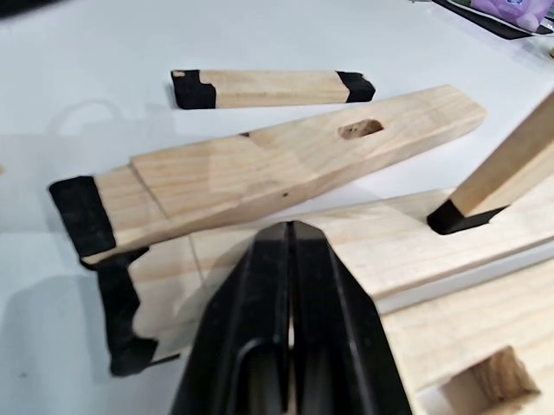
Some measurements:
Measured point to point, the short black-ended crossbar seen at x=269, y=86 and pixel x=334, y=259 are 0.138 metres apart.
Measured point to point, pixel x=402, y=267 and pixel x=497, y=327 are 0.036 metres apart.
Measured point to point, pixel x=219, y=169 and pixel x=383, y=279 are 0.078 metres apart.
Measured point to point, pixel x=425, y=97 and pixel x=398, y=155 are 0.061 metres apart.
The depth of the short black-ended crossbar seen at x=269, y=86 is 0.168 metres.
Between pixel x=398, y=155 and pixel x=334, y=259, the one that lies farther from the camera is pixel x=398, y=155.
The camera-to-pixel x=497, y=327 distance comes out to 0.092 metres.
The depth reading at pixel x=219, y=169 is 0.109 metres.
